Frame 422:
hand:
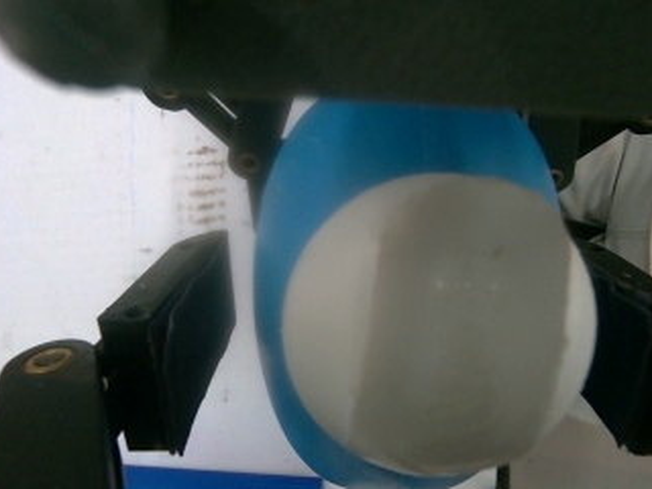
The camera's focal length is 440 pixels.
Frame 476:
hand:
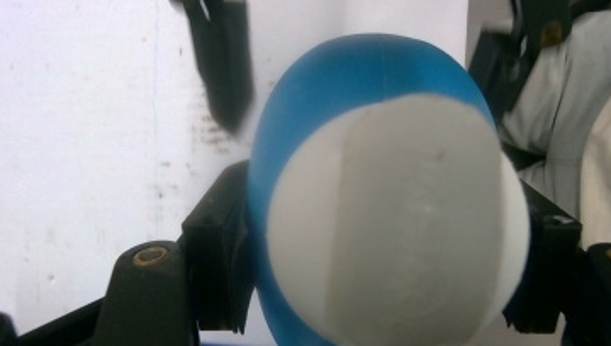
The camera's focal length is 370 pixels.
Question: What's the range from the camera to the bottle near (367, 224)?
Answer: 0.062 meters

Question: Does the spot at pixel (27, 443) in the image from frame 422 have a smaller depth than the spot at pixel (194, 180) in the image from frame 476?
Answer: yes

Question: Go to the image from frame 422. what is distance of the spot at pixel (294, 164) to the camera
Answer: 0.086 meters

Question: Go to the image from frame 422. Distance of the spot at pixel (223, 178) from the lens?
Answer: 0.357 meters

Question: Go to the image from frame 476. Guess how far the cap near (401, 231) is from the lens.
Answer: 0.062 meters

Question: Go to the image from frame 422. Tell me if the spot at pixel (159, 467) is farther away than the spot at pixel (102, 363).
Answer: yes

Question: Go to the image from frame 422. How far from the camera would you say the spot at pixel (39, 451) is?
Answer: 0.067 meters

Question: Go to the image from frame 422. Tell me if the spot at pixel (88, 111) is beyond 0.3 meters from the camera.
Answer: yes

